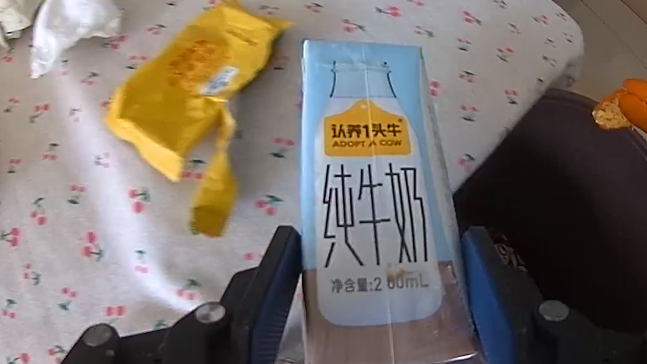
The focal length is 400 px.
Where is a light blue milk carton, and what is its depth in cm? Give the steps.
Position in the image: (375, 197)
Endpoints: (300, 207), (451, 201)
Span in pixels = sqrt((451 - 300)**2 + (207 - 201)**2) = 151 px
True span ~ 4.5 cm
Distance = focal length * true span / span in pixels = 400 * 4.5 / 151 = 11.9 cm
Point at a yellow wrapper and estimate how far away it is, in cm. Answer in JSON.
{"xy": [192, 88], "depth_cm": 20.0}
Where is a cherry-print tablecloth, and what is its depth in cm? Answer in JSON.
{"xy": [77, 248], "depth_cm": 16.2}
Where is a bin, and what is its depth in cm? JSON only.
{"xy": [583, 209], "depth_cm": 39.4}
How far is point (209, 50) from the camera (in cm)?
21.2
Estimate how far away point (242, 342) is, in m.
0.069
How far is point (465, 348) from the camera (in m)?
0.092
